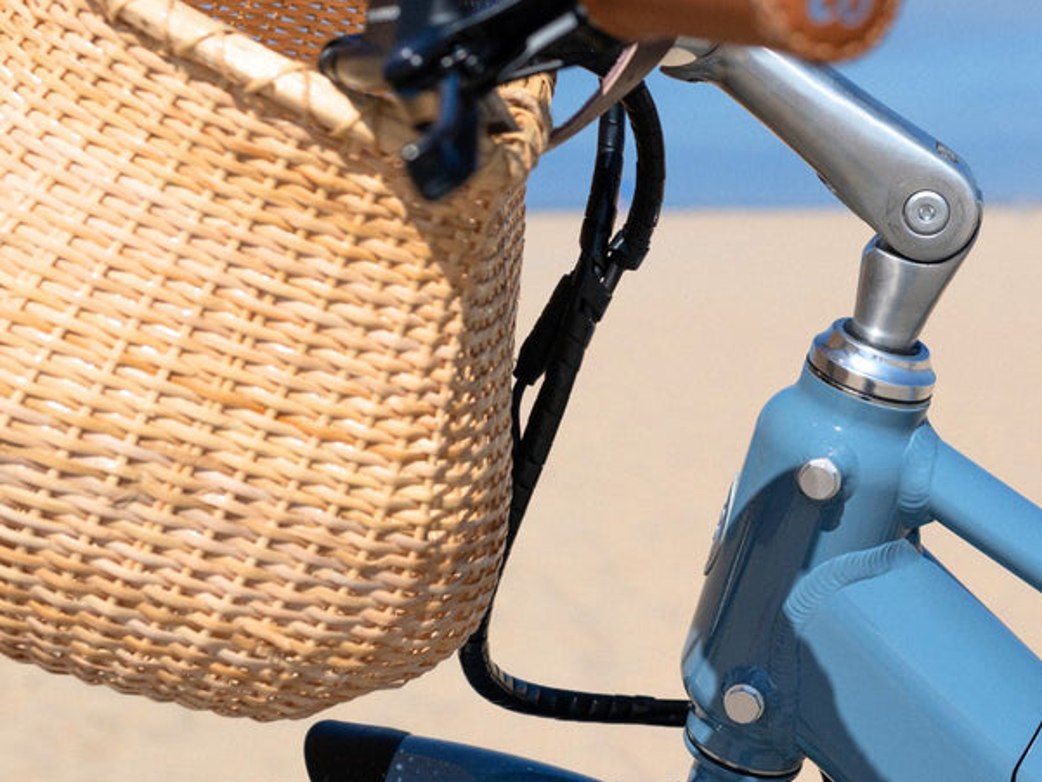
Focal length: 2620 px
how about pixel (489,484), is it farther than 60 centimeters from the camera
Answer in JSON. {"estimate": true}
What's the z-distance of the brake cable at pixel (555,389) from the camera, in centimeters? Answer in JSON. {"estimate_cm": 123.3}
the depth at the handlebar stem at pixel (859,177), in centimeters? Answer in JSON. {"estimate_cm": 109.6}
